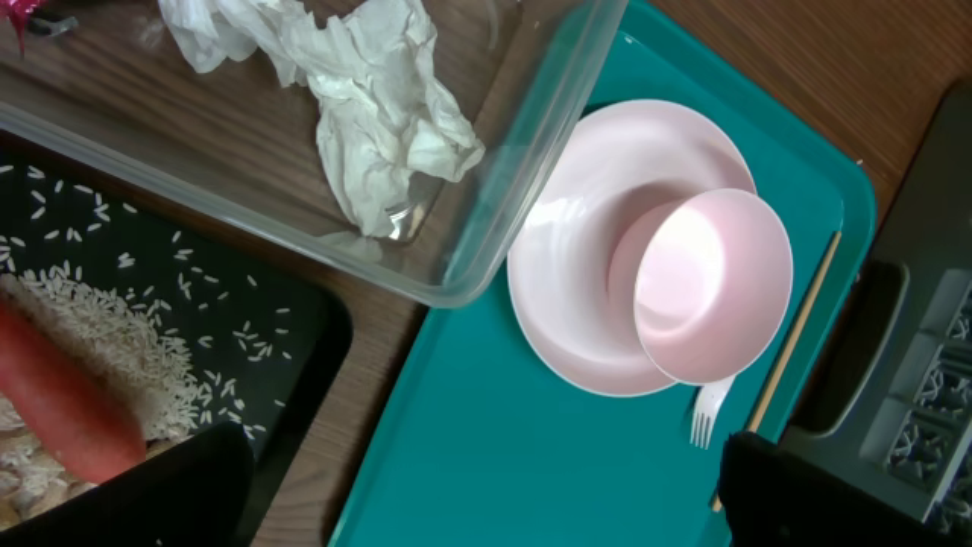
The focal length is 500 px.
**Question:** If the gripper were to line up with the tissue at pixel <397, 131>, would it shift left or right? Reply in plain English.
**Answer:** The lateral correction needed for the tissue at pixel <397, 131> is to the left.

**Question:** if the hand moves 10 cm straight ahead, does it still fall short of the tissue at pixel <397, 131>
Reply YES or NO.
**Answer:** YES

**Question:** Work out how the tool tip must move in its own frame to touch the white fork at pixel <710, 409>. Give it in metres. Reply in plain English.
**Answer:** Using the gripper's own axes, the move from the fingertips to the white fork at pixel <710, 409> is 0.165 m to the right, 0.178 m down and 0.214 m forward.

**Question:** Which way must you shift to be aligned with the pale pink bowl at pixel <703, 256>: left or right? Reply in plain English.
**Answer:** Compared with the jaws, the pale pink bowl at pixel <703, 256> is off to the right.

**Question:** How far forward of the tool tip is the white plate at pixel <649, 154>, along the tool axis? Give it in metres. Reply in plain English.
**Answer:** Looking down the gripper's axis, the fingertips are behind the white plate at pixel <649, 154> by 0.248 m.

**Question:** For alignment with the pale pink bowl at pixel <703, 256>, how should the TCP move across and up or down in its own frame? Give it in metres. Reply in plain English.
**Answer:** To center the pale pink bowl at pixel <703, 256> on the tool axis, the gripper moves 0.150 m to the right and 0.067 m down.

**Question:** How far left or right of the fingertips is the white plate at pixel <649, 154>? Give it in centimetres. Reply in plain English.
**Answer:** Taken left-right from the claw, the white plate at pixel <649, 154> is located 10.4 cm to the right.

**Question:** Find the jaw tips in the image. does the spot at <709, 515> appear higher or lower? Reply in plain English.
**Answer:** In the image, the spot at <709, 515> appears lower than the jaw tips.

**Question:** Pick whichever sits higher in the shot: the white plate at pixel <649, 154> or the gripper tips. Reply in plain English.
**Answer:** The white plate at pixel <649, 154> is higher in the shot.

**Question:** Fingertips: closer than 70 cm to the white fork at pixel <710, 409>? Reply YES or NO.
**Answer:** YES

